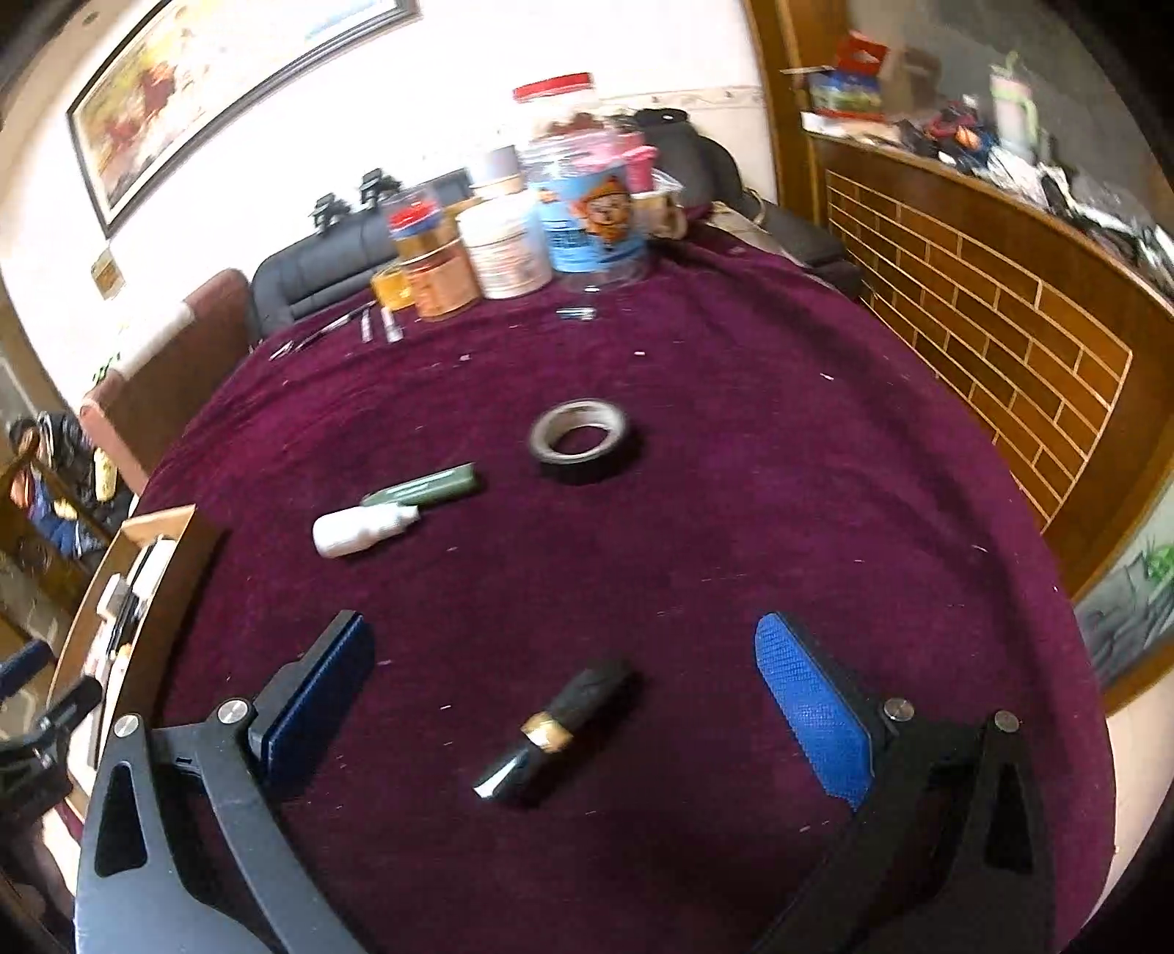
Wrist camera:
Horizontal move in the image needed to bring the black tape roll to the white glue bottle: left.
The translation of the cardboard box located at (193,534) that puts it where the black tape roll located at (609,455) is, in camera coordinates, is 336 millimeters to the right, 59 millimeters up and 38 millimeters back.
